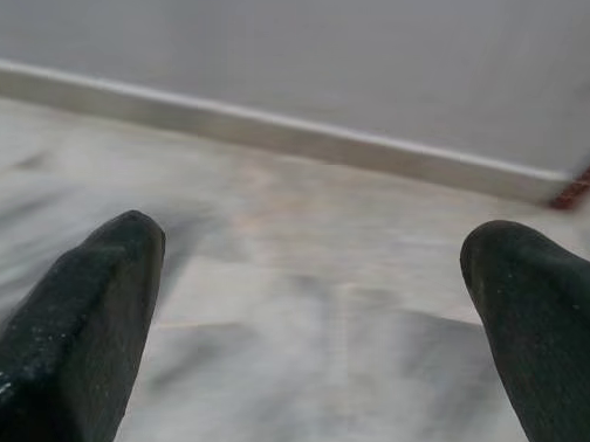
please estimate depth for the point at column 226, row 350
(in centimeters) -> 77.8
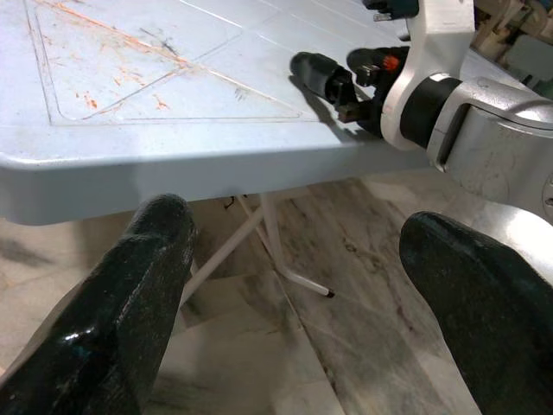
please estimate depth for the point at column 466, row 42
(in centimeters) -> 22.5
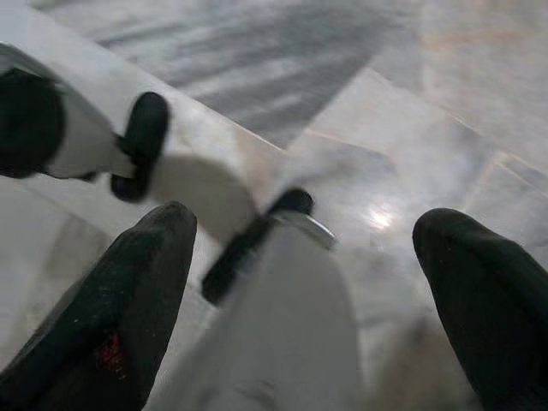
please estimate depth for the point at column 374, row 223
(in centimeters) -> 61.5
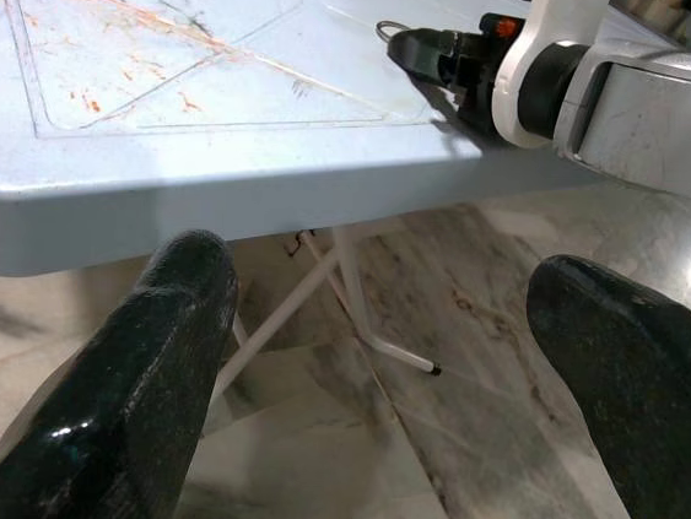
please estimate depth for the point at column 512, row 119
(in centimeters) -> 26.3
